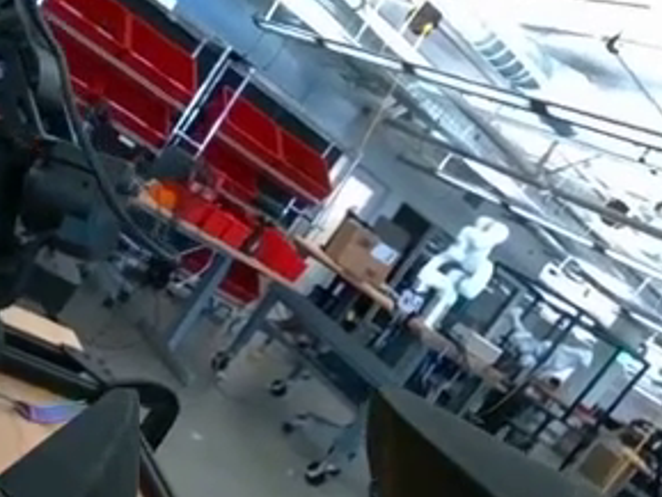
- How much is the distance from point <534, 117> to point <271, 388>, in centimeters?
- Approximately 247.3 centimeters.
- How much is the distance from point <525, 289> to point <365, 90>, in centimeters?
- Approximately 170.0 centimeters.
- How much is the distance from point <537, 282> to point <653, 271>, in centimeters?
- Approximately 65.5 centimeters.
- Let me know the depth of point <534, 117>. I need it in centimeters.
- It's 523.8 centimeters away.
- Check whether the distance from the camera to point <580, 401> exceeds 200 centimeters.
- yep
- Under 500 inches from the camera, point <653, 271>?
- yep
